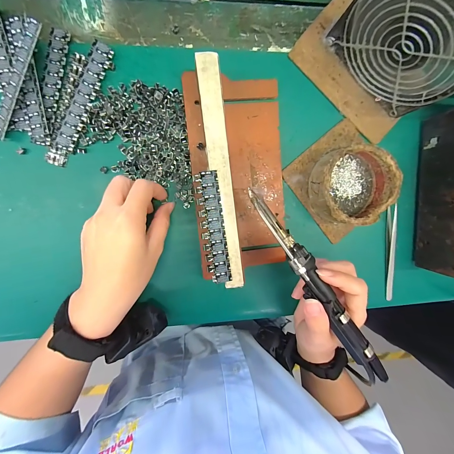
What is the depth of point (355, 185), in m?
0.237
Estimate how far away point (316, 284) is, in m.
0.201
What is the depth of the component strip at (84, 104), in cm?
23.1
